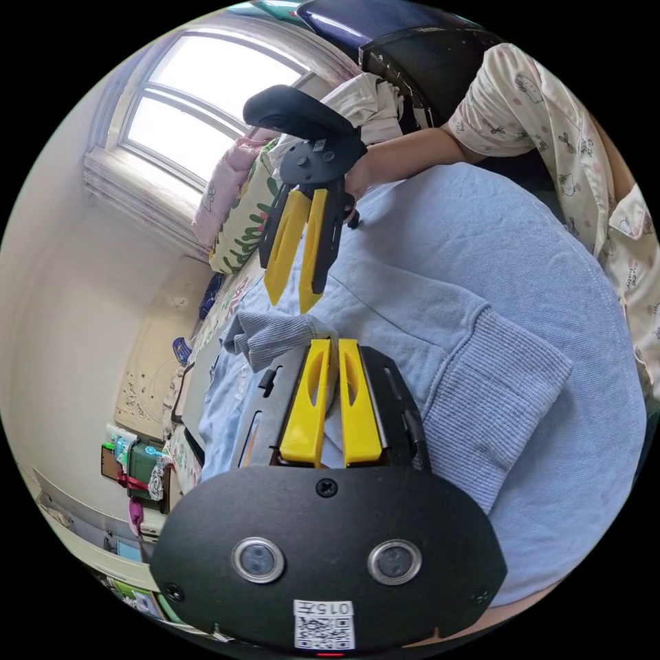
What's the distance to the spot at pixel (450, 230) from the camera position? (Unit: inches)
5.9 inches
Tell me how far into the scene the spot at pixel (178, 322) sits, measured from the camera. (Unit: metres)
1.599 metres
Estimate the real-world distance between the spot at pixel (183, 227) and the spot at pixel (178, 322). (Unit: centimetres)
93.6 centimetres
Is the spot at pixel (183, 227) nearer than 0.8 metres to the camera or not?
No
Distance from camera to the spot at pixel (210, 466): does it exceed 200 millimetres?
Yes
